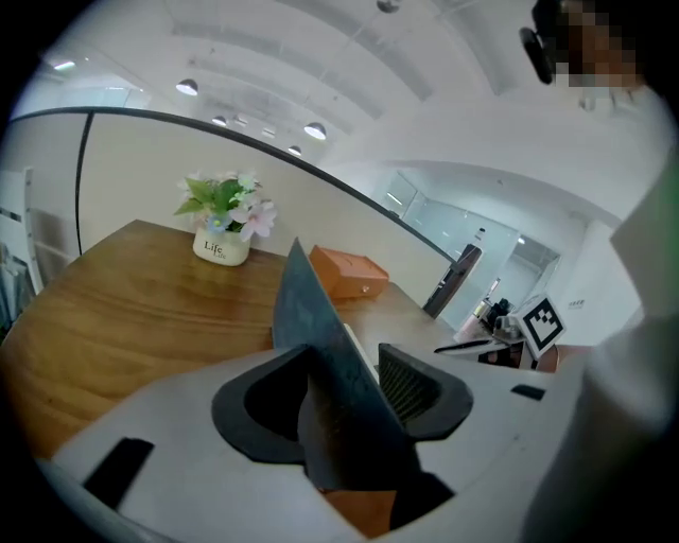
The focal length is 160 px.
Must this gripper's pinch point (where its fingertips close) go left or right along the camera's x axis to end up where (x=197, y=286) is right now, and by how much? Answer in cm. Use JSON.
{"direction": "left", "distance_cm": 25.2}

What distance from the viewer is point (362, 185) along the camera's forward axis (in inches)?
132.54

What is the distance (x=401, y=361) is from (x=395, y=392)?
0.087 feet

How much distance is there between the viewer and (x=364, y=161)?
3.12m

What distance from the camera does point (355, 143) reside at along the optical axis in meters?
3.44

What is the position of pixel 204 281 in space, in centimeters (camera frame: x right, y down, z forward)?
(-24.6, 2.5, 22.9)

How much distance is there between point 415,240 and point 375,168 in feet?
10.45

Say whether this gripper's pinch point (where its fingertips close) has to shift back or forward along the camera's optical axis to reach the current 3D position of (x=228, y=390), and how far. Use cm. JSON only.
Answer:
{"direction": "back", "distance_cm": 6.2}

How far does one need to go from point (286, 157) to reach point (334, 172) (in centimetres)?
424.1

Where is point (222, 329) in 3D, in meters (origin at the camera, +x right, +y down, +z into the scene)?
(-0.166, 0.085, 0.180)

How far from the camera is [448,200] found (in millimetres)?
3238

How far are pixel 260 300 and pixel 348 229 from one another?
0.36 m

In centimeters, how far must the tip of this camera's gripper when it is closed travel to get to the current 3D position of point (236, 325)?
18.8

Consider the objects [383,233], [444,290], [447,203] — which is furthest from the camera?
[447,203]

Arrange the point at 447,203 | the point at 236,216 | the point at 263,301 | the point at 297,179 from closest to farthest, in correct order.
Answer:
the point at 236,216 < the point at 263,301 < the point at 297,179 < the point at 447,203

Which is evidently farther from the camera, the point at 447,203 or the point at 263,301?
the point at 447,203

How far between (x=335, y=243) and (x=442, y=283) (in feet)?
3.95

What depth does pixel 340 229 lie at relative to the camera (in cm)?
51.5

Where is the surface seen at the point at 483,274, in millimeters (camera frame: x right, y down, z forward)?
(2694, 132, 2505)

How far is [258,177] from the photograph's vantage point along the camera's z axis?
0.34 metres

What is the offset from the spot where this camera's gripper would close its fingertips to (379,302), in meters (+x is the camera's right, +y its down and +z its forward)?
(0.105, 0.059, 0.382)

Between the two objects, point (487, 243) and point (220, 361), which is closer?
point (220, 361)

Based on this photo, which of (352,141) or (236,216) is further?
(352,141)

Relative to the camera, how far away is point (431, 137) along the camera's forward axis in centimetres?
187.6

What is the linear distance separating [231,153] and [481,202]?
3.98 m

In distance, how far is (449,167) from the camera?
1.73m

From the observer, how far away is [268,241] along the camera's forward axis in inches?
17.03
